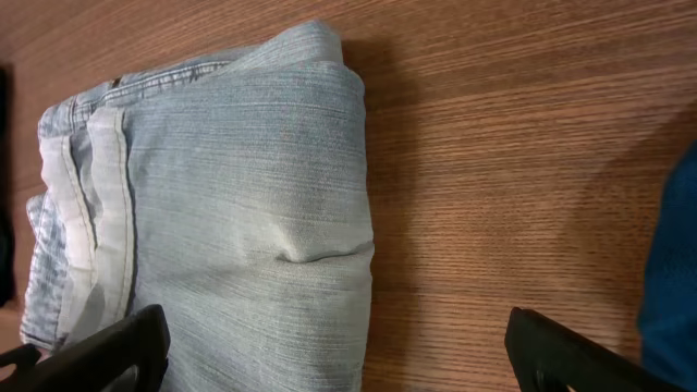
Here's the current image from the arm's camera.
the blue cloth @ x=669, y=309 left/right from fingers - Right 4.8 in.
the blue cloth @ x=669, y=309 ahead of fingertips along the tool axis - 1.2 in.
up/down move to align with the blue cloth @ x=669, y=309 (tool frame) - Down 0.9 in.
